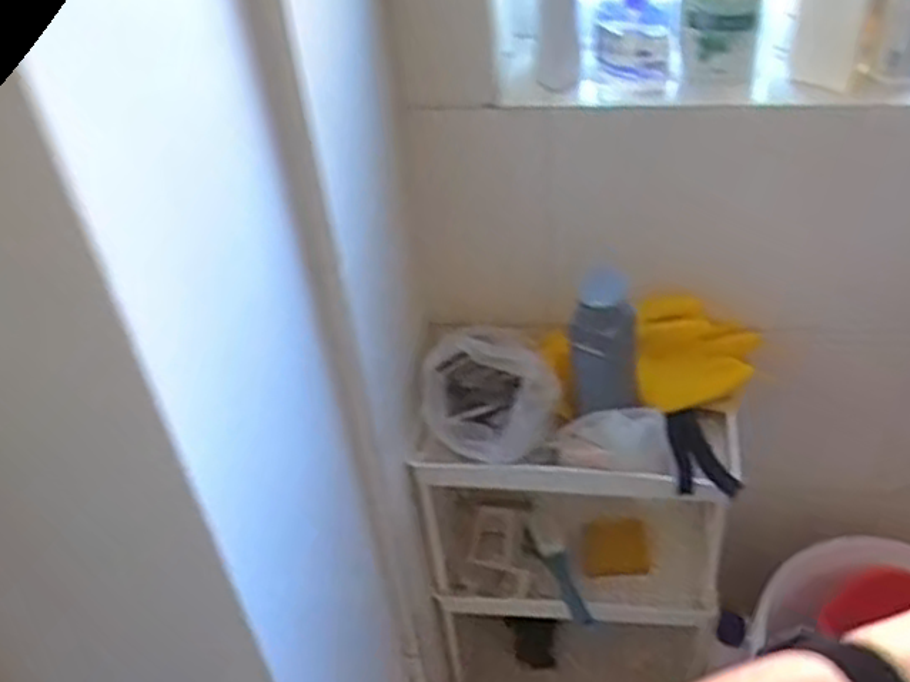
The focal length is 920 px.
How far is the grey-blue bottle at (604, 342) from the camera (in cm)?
99.6
